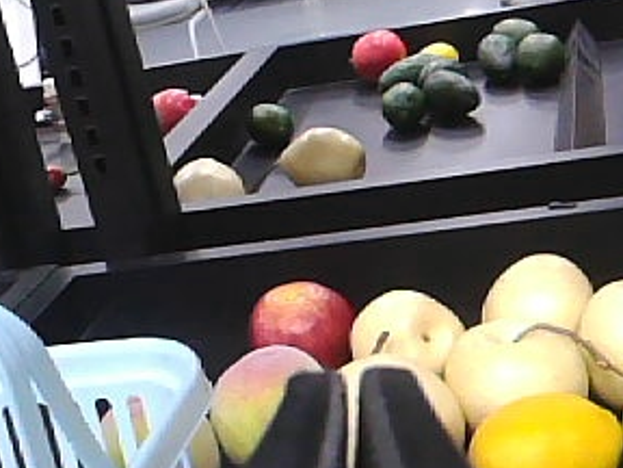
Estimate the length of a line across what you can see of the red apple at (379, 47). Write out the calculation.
Physical span: about 7.5 cm
Opposite edges: (355, 69), (395, 35)
Apparent span = sqrt((395 - 355)^2 + (69 - 35)^2) = 52 px
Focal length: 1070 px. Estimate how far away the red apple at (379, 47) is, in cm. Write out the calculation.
Distance = focal length * physical span / apparent span = 1070 * 7.5 / 52 = 154.3 cm
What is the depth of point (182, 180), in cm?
105.1
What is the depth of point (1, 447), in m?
0.537
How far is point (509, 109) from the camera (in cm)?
131.9
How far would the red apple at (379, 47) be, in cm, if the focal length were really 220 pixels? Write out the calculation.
Distance = focal length * physical span / apparent span = 220 * 7.5 / 52 = 31.7 cm
